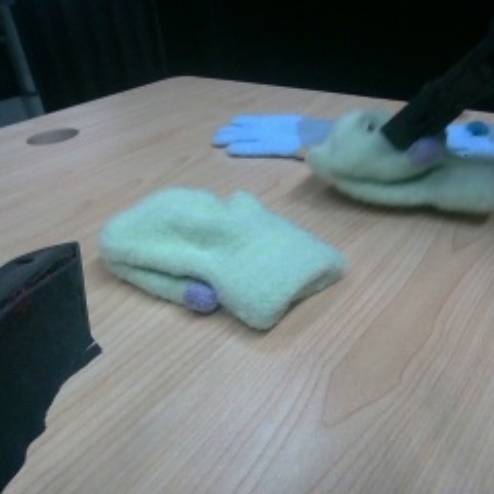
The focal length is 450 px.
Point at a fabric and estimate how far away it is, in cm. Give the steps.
Pixel: (192, 241)
Edges: (118, 215), (324, 288)
Apparent span = √((324 - 118)² + (288 - 215)²) = 219 px
Actual span ≈ 11.2 cm
Depth = focal length · actual span / apparent span = 450 · 11.2 / 219 = 23.0 cm
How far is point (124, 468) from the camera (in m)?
0.141
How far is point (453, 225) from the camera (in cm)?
25.2
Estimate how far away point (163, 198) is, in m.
0.243
